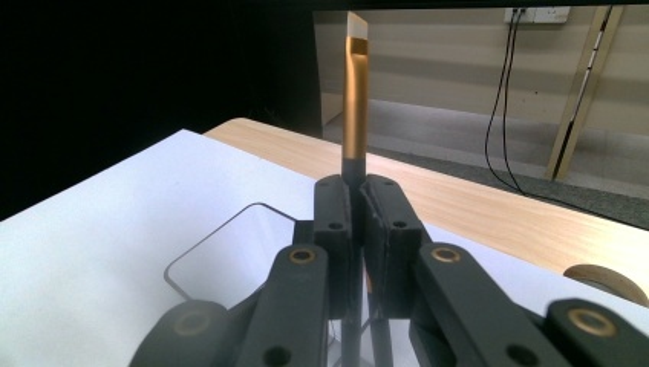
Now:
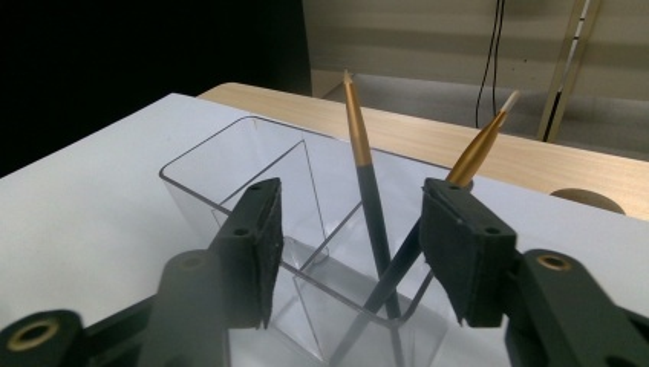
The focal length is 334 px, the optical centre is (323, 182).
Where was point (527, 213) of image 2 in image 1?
[544, 298]
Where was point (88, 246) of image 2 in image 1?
[89, 306]
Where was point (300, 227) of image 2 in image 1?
hidden
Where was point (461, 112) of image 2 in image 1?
[471, 139]
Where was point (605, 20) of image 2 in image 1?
[618, 57]
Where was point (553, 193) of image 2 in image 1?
[571, 269]
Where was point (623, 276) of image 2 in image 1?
out of view
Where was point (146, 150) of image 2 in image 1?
[153, 195]
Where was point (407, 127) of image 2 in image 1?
[418, 180]
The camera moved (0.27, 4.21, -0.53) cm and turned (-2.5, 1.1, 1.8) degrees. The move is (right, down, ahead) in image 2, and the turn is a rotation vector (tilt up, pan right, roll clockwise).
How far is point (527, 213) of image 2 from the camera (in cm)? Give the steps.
In image 1: (544, 298)
Lens distortion: small
Without the rotation = (544, 298) rotated by (2.5, -1.1, -1.8) degrees = (535, 274)
Disparity in y = 274 - 213 = 61 px
Pixels from centre = 274 - 182 = 92 px
Depth = (focal length · move down - pixels from centre · move ahead) / disparity = (334 · 4.21 - 92 · (-0.53)) / 61 = (1406.14 - (-48.76)) / 61 = 1454.9 / 61 = 23.9 cm
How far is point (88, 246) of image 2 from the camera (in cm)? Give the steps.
In image 1: (89, 306)
Lens distortion: small
Without the rotation = (89, 306) rotated by (2.5, -1.1, -1.8) degrees = (87, 299)
Disparity in y = 299 - 246 = 53 px
Pixels from centre = 299 - 182 = 117 px
Depth = (focal length · move down - pixels from centre · move ahead) / disparity = (334 · 4.21 - 117 · (-0.53)) / 53 = (1406.14 - (-62.01)) / 53 = 1468.15 / 53 = 27.7 cm
